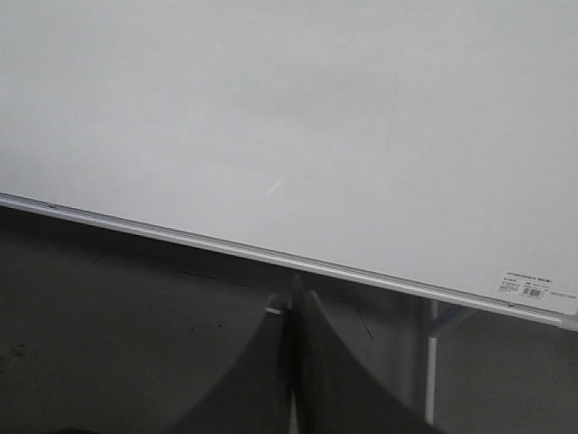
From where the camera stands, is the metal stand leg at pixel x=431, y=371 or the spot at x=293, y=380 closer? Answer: the spot at x=293, y=380
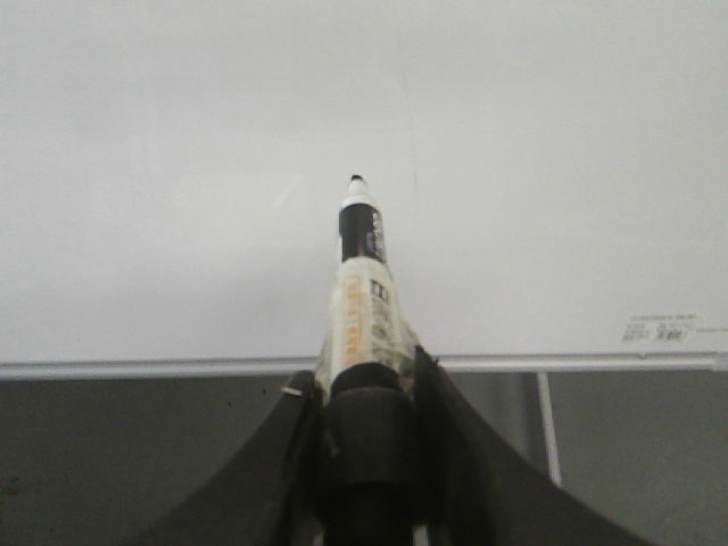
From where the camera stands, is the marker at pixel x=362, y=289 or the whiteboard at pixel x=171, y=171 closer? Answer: the marker
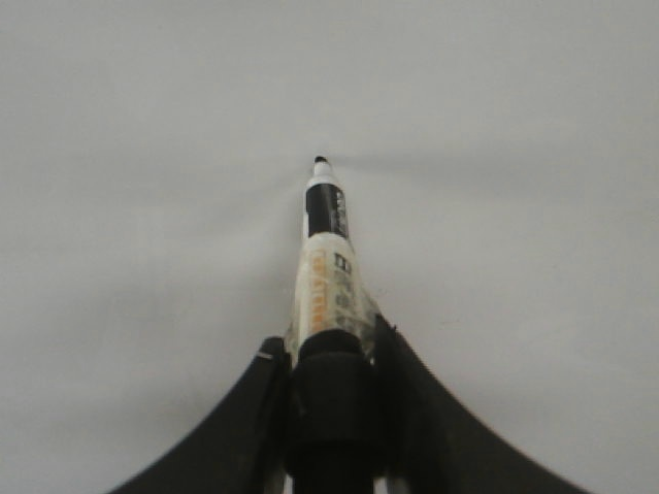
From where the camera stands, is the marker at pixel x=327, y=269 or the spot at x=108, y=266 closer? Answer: the marker at pixel x=327, y=269
